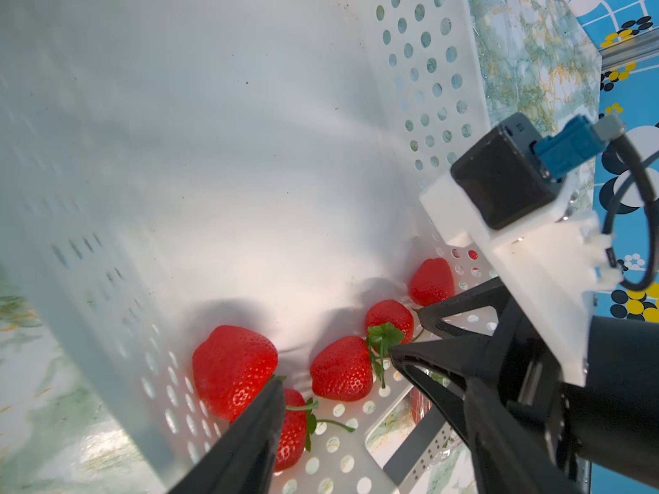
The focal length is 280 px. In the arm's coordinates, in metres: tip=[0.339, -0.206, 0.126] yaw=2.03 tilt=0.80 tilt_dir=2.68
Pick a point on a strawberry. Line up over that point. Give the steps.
Strawberry: at (233, 368)
Spot straight below the gripper: (260, 317)
Error right in the picture ≈ -0.022 m
Error up in the picture ≈ -0.017 m
Picture right, in the arm's axes = (cos(yaw), sin(yaw)) = (cos(2.03), sin(2.03)) = (-0.443, 0.896)
Picture up, in the arm's axes = (-sin(yaw), cos(yaw)) = (-0.896, -0.443)
Move = error right × picture right + error up × picture up = -0.022 × (-0.443, 0.896) + (-0.017) × (-0.896, -0.443) = (0.025, -0.012) m
New position = tip + move = (0.339, -0.206) + (0.025, -0.012) = (0.364, -0.218) m
Distance to move = √(0.025² + (-0.012)²) = 0.028 m
Lined up to begin with (within 0.02 m)? 0.028 ≥ 0.02, so no
